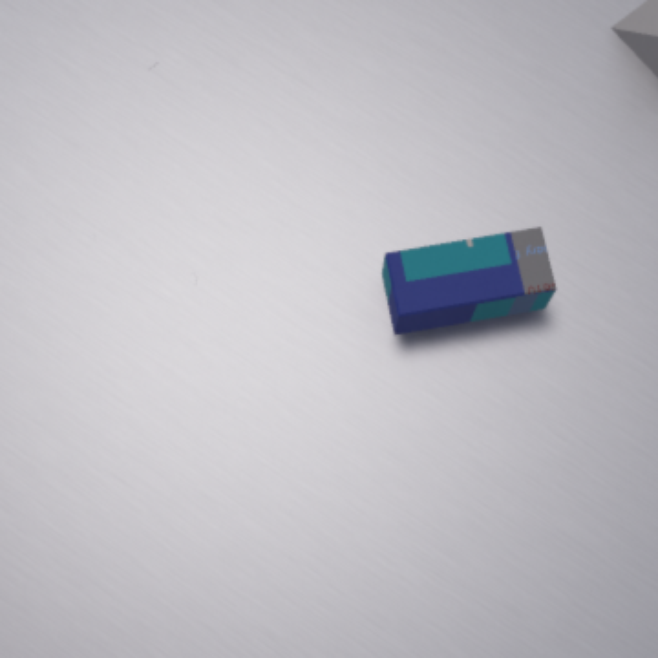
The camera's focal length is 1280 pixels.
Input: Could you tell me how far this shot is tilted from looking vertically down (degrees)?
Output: 16
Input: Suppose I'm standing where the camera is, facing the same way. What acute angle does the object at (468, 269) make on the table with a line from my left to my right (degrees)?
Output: 10
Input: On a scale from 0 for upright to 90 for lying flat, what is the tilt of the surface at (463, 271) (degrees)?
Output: 90
